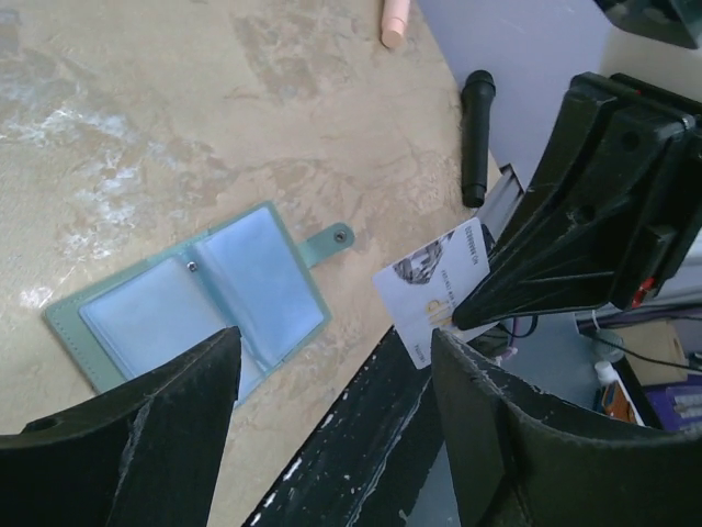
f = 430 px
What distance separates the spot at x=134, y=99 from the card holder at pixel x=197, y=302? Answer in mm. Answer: 137 millimeters.
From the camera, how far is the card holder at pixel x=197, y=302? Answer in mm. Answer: 257 millimeters.
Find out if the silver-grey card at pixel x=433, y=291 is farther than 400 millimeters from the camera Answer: No.
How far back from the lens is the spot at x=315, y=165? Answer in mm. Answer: 376 millimeters.
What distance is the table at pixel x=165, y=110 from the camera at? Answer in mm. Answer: 284 millimeters.
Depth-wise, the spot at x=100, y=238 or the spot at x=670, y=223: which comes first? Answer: The spot at x=670, y=223.
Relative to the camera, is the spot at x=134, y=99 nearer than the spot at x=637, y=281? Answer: No.
